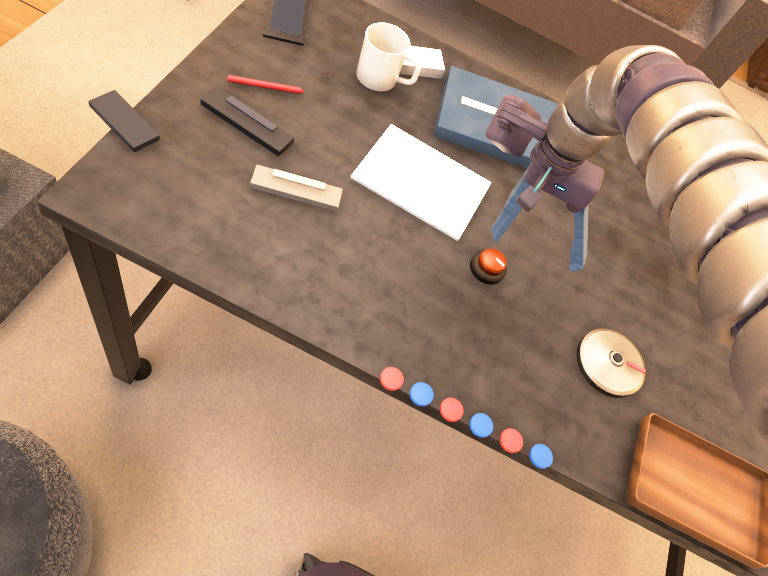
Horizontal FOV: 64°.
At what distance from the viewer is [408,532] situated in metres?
1.536

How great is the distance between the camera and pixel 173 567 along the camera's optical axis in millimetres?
1373

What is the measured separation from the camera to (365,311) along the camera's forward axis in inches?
37.87

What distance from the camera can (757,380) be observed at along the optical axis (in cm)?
37.0

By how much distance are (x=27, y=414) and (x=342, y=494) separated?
30.43 inches

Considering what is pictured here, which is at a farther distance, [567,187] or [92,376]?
[92,376]

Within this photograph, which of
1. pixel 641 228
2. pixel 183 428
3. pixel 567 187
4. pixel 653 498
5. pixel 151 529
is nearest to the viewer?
pixel 567 187

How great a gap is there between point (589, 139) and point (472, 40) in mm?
1989

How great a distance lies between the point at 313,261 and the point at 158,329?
821mm

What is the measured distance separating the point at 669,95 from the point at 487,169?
2.070ft

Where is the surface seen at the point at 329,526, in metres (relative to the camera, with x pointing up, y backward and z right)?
(-0.580, -1.496, -0.132)

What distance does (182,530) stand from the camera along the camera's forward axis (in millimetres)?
1413

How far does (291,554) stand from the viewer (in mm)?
1445

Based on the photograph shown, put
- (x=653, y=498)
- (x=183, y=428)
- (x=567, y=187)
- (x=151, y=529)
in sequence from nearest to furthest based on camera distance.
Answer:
1. (x=567, y=187)
2. (x=653, y=498)
3. (x=151, y=529)
4. (x=183, y=428)

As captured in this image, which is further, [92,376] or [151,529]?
[92,376]

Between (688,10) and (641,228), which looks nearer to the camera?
(641,228)

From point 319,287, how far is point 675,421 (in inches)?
24.38

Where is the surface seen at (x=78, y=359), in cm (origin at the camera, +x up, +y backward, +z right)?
(-17.9, -153.9, -76.4)

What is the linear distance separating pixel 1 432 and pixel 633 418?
3.634 feet

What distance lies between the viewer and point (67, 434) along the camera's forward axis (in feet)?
4.758

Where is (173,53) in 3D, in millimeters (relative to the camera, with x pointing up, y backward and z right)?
(805, -2112, -722)

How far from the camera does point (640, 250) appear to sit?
117.6 centimetres

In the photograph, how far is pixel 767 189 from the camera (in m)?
0.436
